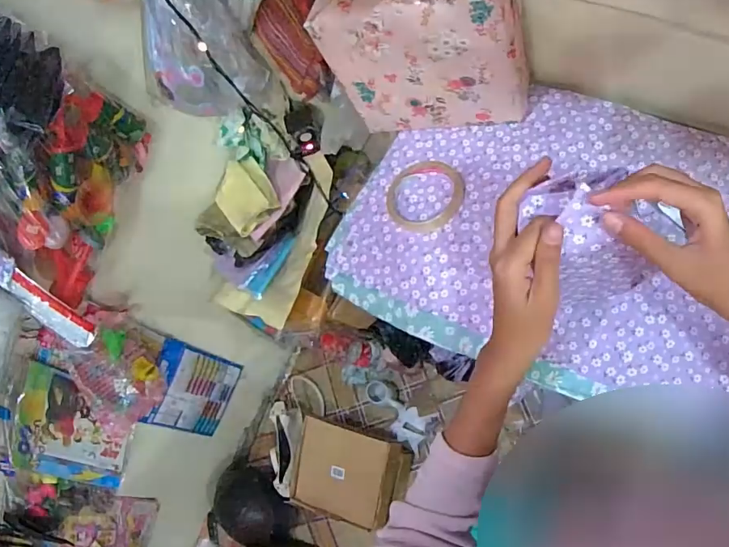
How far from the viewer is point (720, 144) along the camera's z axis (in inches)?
17.37

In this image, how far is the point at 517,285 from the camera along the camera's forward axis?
34.0 cm

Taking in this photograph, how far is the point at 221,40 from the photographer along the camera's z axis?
65.0cm

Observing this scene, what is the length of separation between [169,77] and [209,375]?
2.843 feet

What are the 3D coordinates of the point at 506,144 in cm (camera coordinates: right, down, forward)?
(16.7, -15.4, 56.2)

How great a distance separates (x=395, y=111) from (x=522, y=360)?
1.183 ft

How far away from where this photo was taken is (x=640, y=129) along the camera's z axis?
1.605ft

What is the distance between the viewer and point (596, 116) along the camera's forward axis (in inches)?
20.47

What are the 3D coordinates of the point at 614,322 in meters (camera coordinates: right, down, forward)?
(0.246, 0.054, 0.452)

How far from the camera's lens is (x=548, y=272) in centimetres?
33.0

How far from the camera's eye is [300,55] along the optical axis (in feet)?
1.986

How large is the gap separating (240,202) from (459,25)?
0.774 metres

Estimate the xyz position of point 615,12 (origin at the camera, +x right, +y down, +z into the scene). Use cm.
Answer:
(25.5, -28.3, 43.0)

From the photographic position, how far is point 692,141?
456mm

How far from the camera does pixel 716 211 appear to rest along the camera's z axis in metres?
0.253
